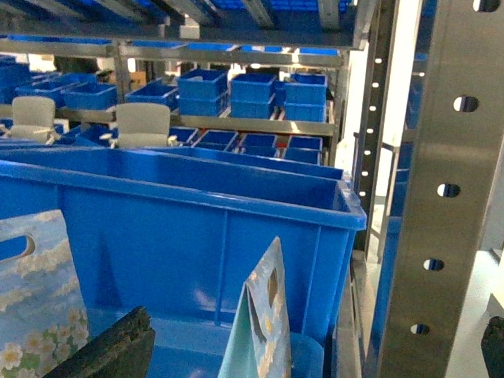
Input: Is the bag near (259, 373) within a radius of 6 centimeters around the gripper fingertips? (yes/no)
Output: No.
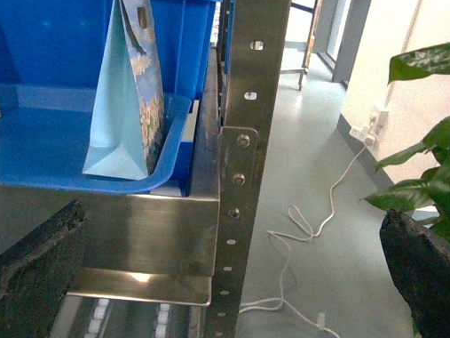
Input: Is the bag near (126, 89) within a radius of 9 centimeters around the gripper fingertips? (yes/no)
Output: No.
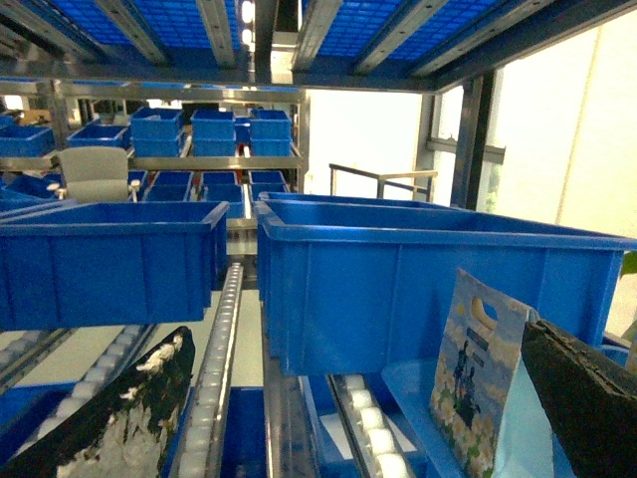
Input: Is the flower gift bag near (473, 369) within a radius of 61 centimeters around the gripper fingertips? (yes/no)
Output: Yes.
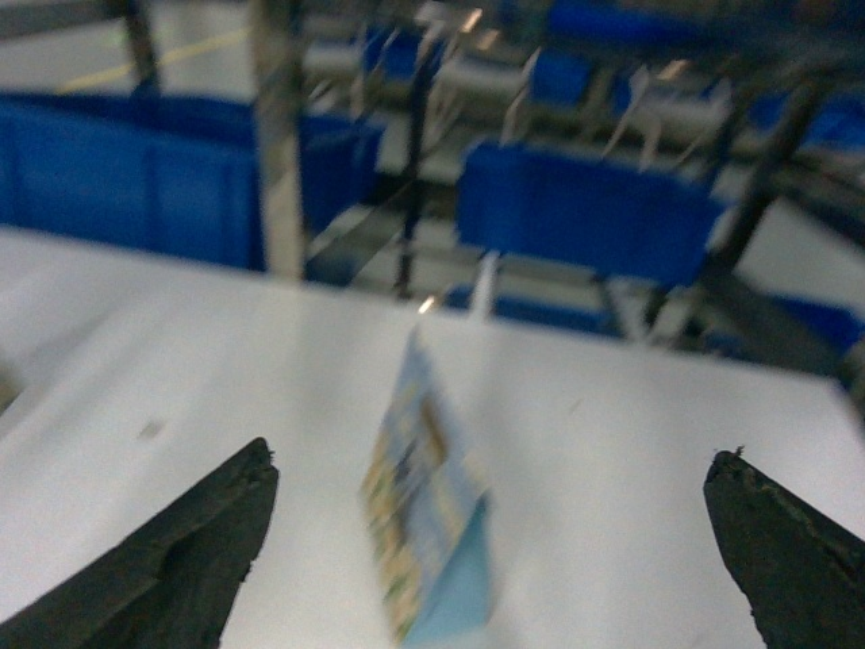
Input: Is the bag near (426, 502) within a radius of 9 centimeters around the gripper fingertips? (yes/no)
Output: No.
